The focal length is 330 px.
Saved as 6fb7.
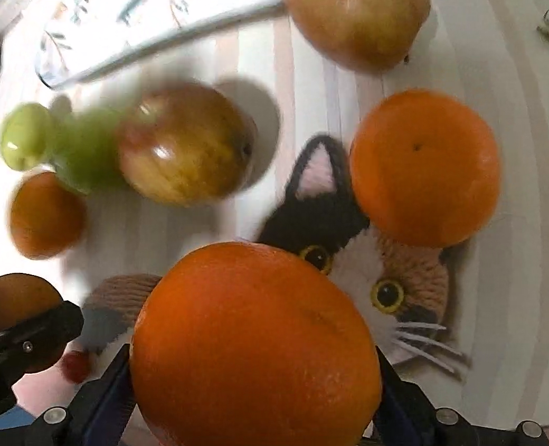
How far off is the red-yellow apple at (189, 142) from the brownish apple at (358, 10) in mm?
around 86 mm
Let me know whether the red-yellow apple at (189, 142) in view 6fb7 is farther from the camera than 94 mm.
yes
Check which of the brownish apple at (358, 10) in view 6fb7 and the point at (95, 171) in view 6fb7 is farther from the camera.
the point at (95, 171) in view 6fb7
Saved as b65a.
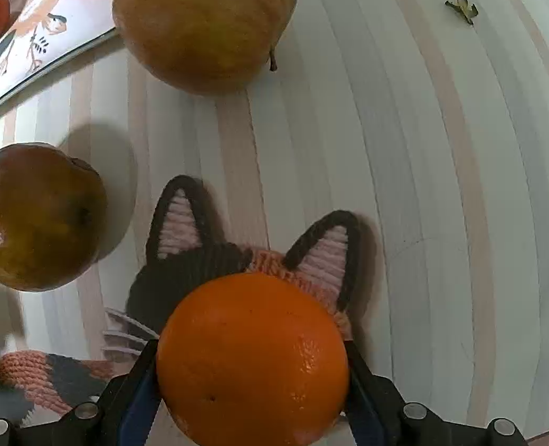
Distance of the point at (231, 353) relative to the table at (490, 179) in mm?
around 123 mm
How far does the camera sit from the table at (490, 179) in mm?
around 117 mm
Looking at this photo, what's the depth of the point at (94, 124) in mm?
around 140 mm
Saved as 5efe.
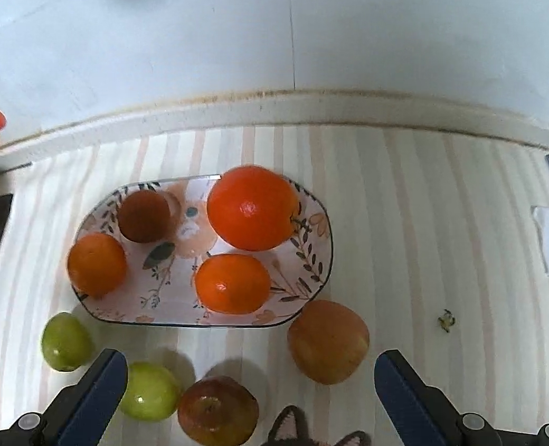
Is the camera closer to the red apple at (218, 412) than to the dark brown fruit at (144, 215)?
yes
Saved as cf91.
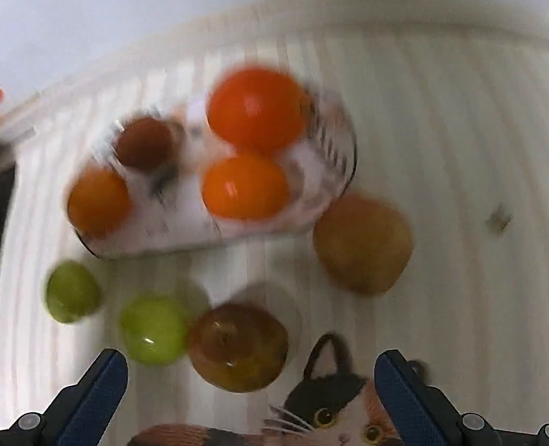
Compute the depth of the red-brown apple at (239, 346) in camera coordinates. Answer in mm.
around 184 mm
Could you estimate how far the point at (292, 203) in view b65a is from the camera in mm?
around 126 mm
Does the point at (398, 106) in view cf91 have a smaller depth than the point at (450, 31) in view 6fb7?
no
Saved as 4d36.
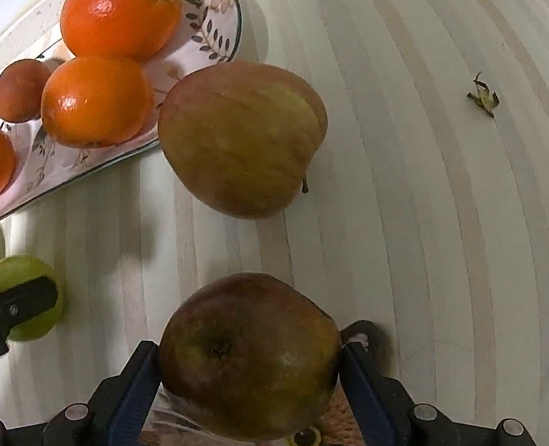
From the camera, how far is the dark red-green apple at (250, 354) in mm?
around 88 mm
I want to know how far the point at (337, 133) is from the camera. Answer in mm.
around 156 mm
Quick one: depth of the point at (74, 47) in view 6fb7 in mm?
around 220 mm
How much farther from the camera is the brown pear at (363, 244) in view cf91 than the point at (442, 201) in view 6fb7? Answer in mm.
85 mm
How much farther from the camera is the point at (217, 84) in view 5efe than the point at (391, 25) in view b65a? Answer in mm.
232 mm
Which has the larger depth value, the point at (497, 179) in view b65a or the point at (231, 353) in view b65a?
the point at (497, 179) in view b65a
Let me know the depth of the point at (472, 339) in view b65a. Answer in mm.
around 113 mm
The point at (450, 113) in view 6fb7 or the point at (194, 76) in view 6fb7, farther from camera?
the point at (194, 76) in view 6fb7
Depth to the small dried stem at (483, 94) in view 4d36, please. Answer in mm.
around 142 mm
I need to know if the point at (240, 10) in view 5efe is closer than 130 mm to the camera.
no
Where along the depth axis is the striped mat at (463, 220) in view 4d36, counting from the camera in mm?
around 133 mm
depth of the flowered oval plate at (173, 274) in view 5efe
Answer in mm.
around 312 mm
